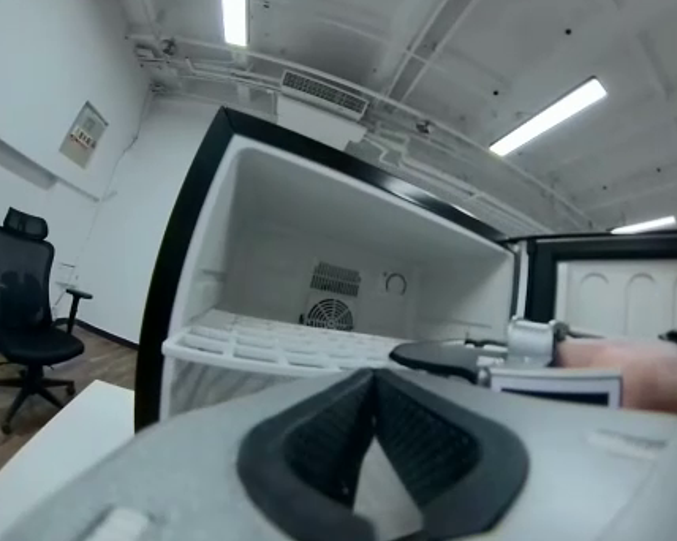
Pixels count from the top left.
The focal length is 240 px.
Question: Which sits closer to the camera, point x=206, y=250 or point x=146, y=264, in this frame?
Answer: point x=206, y=250

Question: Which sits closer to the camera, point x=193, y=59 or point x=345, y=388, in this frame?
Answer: point x=345, y=388

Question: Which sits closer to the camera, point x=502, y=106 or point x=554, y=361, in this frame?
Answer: point x=554, y=361

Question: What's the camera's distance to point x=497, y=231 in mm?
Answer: 296 millimeters

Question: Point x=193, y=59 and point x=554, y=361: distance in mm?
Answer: 3504 millimeters

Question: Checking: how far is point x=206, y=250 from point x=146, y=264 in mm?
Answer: 2947 millimeters

